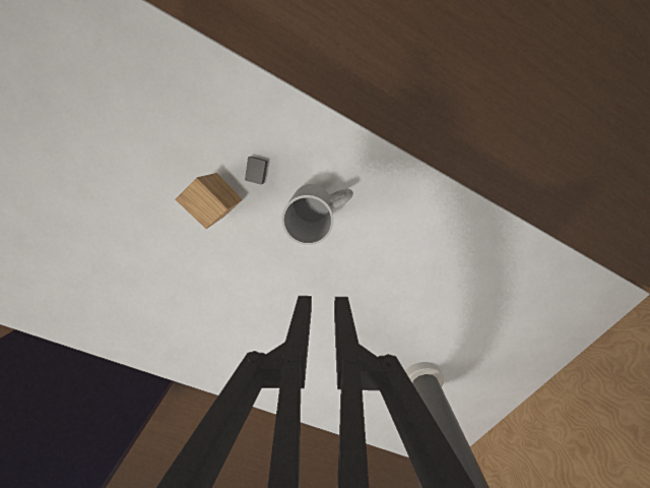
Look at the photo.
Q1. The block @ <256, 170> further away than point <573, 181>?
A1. No.

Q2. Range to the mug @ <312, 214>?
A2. 42.0 cm.

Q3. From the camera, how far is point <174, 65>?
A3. 34.4 cm.

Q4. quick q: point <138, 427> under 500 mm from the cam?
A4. No.

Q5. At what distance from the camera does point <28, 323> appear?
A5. 51.3 cm.

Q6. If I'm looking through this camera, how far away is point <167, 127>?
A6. 37.3 cm.

